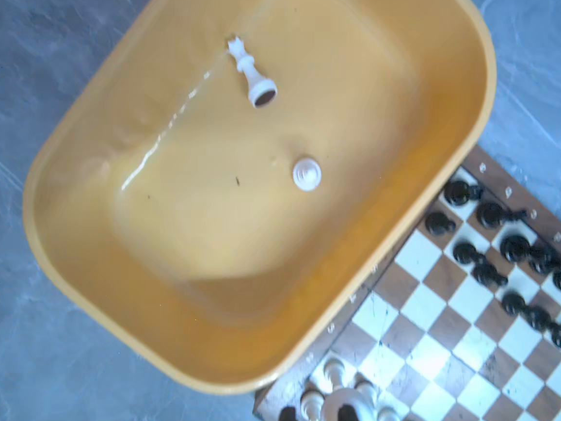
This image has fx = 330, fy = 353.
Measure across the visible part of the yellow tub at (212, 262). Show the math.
Actual span ≈ 16.4 cm
Edges: (128, 32), (395, 239)
Span in pixels = √((395 − 128)² + (239 − 32)²) = 338 px
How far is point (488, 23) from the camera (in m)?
0.233
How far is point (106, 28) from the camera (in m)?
0.216
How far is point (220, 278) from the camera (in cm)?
23.6
